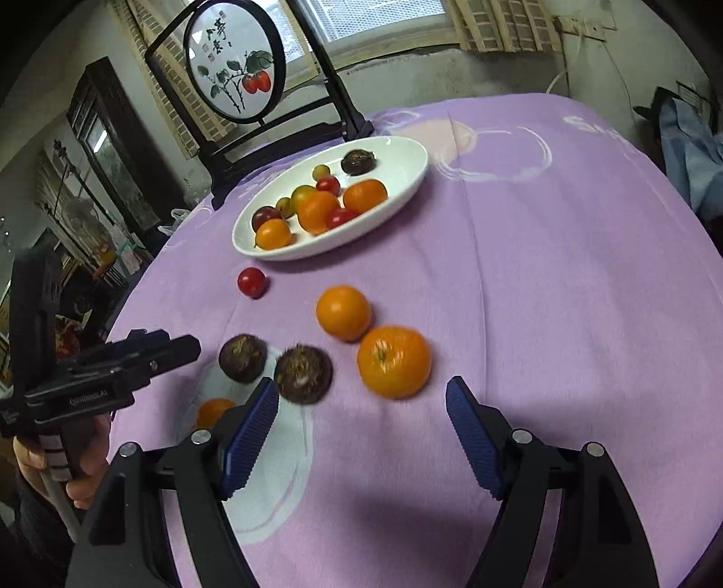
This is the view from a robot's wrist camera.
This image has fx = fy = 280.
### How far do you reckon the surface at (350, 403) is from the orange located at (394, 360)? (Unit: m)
Roughly 0.047 m

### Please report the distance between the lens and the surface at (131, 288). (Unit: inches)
Roughly 61.9 in

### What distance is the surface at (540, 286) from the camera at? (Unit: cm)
Roughly 16.1 cm

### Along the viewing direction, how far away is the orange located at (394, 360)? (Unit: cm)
Roughly 14.4 cm

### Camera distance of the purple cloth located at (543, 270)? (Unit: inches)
Roughly 6.6 in

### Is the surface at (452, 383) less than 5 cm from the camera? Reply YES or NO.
NO

